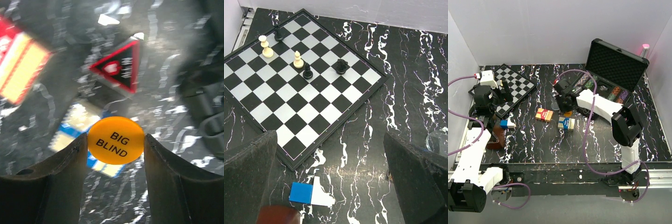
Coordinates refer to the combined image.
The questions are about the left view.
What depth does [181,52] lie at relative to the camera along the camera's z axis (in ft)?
0.636

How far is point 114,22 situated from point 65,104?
0.341 ft

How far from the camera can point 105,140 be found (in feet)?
0.479

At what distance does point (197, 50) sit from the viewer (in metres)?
0.193

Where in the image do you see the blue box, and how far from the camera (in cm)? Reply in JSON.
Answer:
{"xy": [73, 128], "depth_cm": 20.3}

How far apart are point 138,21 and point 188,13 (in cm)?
5.0

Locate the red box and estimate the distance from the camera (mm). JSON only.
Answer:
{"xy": [3, 65], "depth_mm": 177}

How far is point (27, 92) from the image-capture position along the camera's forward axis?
20.9 cm

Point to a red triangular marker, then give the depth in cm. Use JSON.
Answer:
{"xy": [120, 68], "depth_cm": 19.3}

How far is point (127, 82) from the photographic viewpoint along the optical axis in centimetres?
19.9

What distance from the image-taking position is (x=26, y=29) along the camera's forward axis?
0.606ft

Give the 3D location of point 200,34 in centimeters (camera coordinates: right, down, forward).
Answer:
(9.3, -8.1, 18.7)

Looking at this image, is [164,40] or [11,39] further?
[164,40]

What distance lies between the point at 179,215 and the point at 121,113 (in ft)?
0.525

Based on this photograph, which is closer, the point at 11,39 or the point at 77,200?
the point at 77,200

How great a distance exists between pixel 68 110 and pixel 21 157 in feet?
0.310

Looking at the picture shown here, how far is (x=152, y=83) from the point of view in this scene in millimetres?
207

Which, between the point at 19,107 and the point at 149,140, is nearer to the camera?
the point at 149,140

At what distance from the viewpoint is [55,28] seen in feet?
0.606

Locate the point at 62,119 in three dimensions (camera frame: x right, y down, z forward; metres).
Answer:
(-0.060, 0.009, 0.222)
